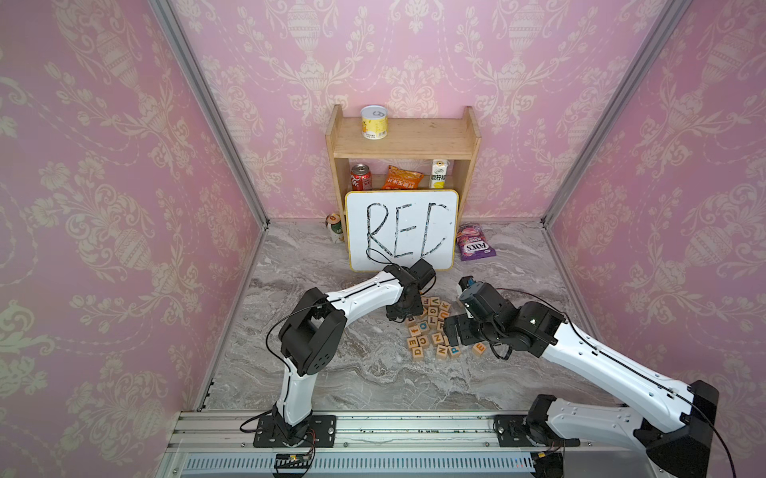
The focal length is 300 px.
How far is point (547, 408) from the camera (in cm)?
64.7
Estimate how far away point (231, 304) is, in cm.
104.1
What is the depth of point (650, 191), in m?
0.790
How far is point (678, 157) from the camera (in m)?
0.713
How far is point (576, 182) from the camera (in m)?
1.079
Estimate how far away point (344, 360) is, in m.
0.871
